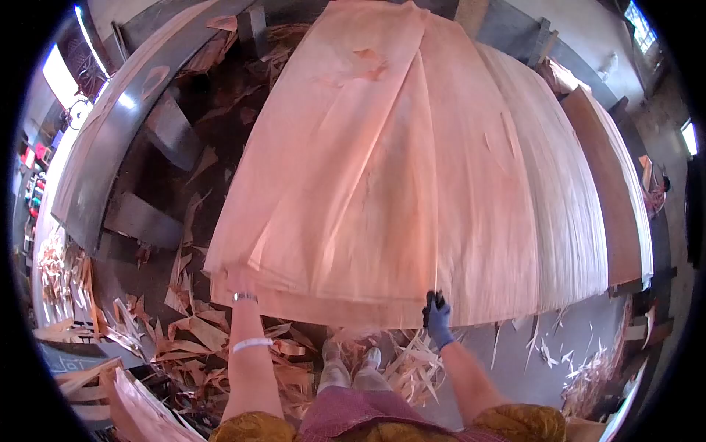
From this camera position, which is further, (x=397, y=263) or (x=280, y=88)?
(x=280, y=88)

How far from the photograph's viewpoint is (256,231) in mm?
601

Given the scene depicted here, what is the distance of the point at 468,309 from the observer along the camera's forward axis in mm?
662

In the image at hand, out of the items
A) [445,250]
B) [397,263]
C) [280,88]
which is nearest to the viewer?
[397,263]

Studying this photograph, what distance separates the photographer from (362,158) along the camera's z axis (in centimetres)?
75.2

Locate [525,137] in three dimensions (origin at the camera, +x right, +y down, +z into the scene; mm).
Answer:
(1105, -490, 1129)

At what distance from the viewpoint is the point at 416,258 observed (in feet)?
2.13

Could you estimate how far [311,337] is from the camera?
1034mm

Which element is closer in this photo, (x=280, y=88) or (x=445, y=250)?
(x=445, y=250)

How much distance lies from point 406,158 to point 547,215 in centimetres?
101.3

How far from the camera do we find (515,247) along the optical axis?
0.78 metres

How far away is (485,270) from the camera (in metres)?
0.71

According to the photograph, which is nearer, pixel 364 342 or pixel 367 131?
pixel 367 131

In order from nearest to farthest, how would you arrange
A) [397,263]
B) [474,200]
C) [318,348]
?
[397,263]
[474,200]
[318,348]

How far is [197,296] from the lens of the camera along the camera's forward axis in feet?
3.35

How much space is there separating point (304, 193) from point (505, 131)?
1038 millimetres

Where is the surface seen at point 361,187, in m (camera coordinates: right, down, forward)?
(0.012, -0.080, 0.724)

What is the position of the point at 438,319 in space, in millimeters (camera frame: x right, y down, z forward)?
(215, 287, 527)

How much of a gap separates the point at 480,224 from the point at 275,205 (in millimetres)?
724

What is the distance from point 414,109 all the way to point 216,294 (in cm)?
96.7

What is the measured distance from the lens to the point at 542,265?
88.6cm

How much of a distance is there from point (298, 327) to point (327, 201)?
0.74 m

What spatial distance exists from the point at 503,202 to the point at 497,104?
0.64 meters
